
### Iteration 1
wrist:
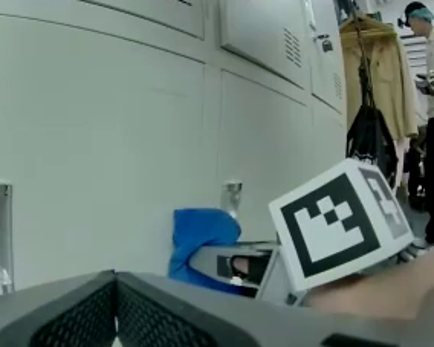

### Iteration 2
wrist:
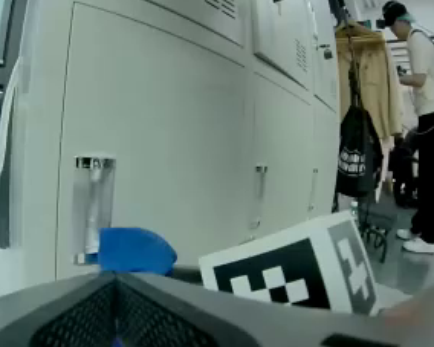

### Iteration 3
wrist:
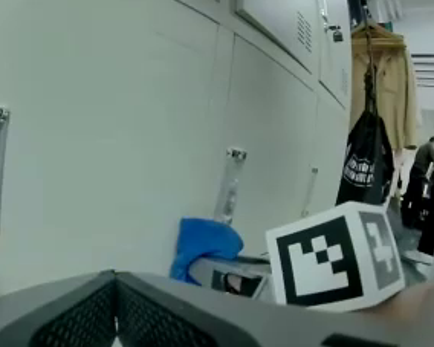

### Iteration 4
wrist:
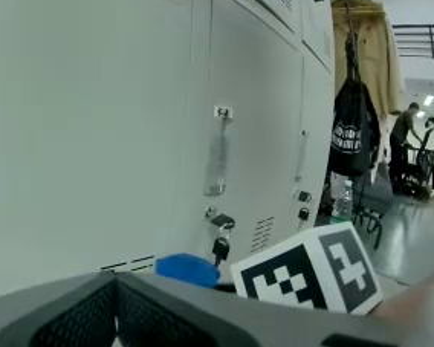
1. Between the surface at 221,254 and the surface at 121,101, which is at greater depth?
the surface at 221,254
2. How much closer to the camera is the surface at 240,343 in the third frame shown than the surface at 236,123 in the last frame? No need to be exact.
0.25m
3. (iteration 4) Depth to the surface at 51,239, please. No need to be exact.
0.15m
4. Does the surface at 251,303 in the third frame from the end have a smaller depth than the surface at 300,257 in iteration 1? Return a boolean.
true
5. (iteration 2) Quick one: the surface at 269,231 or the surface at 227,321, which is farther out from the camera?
the surface at 269,231
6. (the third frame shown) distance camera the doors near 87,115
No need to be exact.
0.17m
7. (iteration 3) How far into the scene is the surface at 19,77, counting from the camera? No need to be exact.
0.12m
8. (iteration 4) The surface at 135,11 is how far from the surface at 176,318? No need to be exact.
0.22m
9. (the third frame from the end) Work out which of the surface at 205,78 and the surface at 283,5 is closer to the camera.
the surface at 205,78
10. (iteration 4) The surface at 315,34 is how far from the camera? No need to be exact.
0.53m
